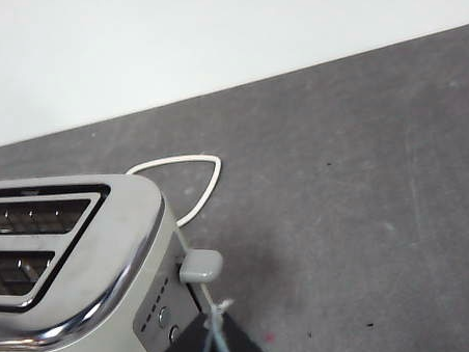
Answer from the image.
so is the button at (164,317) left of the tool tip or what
Yes.
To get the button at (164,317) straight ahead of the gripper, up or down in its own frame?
It's down.
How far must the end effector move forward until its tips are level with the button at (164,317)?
0.16 m in the pointing direction.
